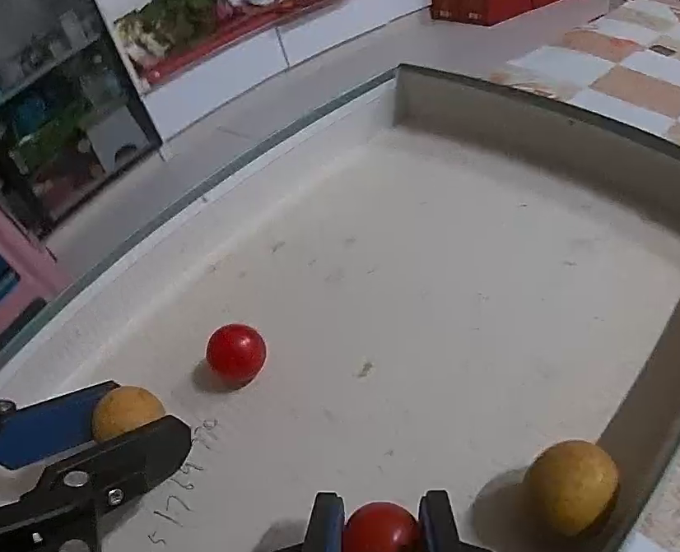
(1) am i right that the spot at pixel (x=631, y=433) is further from camera than the spot at pixel (x=667, y=62)
Yes or no?
Solution: No
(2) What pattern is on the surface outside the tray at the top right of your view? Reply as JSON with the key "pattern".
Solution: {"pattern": "checkered"}
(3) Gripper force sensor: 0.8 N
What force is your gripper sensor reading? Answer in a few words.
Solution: 0.8 N
(4) So how far away from us is the small red tomato seen at (x=381, y=541) in this picture? (in centimeters)
Solution: 9.7 cm
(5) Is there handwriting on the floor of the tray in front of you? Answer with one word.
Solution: Yes
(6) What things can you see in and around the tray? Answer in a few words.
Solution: Red balls or tomatoes, yellowish-brown round objects, gripper jaws, a pale tray, a cabinet
